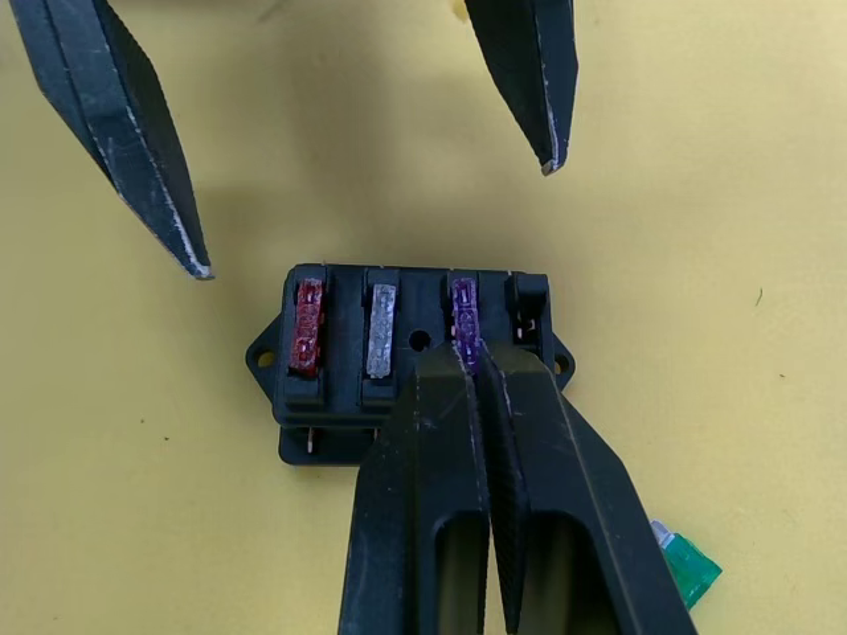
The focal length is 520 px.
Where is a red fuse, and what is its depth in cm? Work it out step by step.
Pixel: (305, 357)
Edges: (302, 374), (313, 279)
Apparent span = √((313 - 302)² + (374 - 279)²) = 96 px
Actual span ≈ 2.1 cm
Depth = focal length · actual span / apparent span = 520 · 2.1 / 96 = 11.4 cm
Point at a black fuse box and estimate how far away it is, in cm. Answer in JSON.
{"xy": [331, 406], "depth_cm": 11.1}
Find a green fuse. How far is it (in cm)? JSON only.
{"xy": [695, 572], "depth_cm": 11.7}
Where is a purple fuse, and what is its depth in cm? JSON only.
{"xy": [463, 290], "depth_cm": 11.7}
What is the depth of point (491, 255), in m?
0.143
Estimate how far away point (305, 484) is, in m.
0.124
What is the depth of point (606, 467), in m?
0.066
